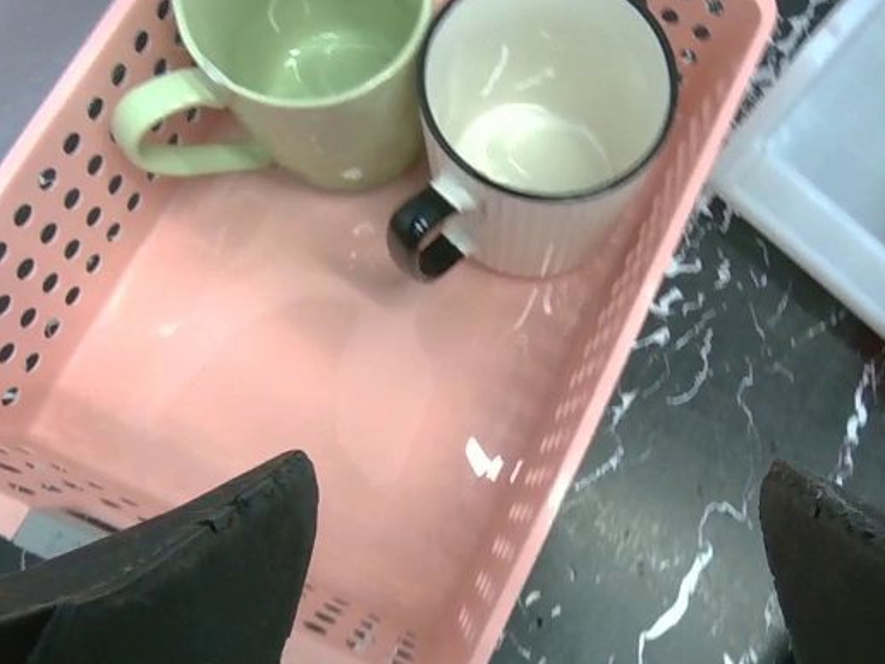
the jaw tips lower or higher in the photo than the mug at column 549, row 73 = lower
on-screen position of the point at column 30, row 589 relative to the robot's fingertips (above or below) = below
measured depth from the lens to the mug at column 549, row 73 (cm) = 25.3
